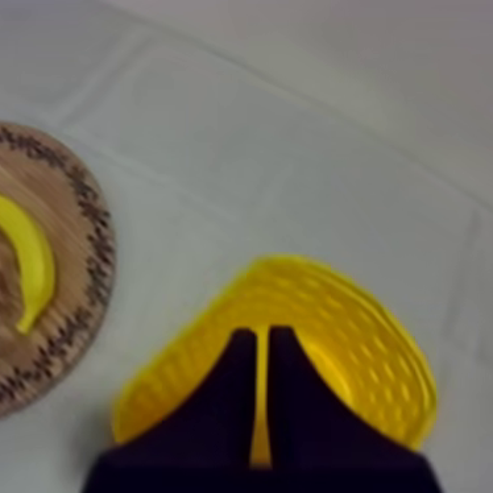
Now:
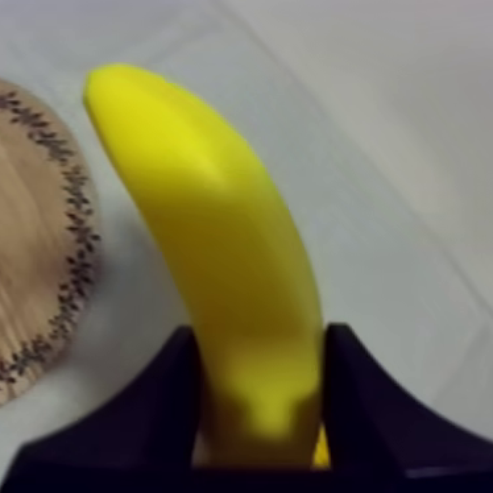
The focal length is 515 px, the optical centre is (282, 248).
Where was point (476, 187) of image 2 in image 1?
[412, 86]
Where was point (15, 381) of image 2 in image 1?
[66, 352]
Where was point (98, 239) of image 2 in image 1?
[108, 215]
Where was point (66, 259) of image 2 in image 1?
[86, 238]
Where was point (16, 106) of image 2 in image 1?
[10, 136]
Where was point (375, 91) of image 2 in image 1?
[300, 41]
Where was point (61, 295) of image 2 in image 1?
[89, 268]
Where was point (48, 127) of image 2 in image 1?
[41, 144]
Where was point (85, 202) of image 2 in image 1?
[89, 190]
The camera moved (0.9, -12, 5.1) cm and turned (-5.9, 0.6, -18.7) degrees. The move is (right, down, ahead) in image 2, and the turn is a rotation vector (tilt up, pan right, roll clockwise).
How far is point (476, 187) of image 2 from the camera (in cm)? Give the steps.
In image 1: (412, 86)
Lens distortion: too large to triangulate
Depth ≈ 47.5 cm
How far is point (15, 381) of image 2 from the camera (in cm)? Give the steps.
In image 1: (66, 352)
Lens distortion: too large to triangulate
Depth ≈ 34.8 cm
